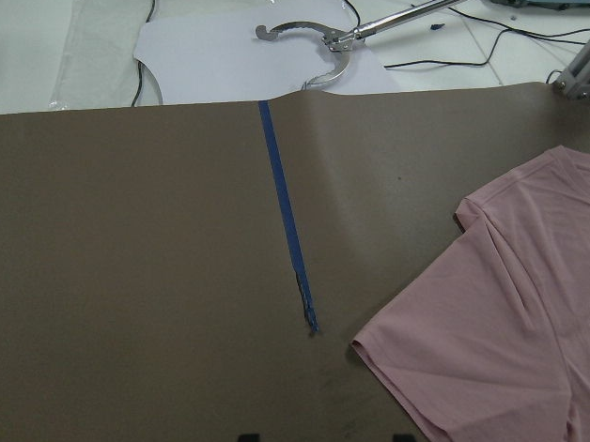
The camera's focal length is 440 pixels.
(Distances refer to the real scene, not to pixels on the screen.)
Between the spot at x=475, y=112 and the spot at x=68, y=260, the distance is 44.4 cm.
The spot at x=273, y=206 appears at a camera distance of 40.2 cm.
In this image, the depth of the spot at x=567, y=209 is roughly 44.1 cm.
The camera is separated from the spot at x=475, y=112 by 49.8 cm.
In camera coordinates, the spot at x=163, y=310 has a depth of 34.2 cm.
